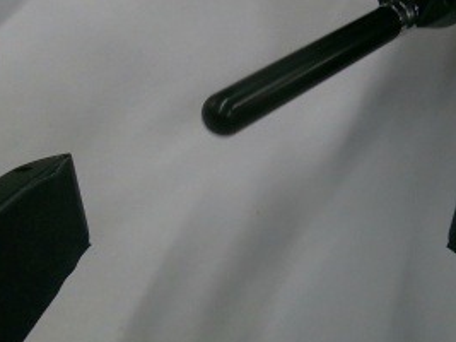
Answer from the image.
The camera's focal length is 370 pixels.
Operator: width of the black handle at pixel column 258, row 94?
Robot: 10 millimetres.
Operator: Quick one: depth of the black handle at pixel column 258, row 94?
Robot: 100 millimetres.
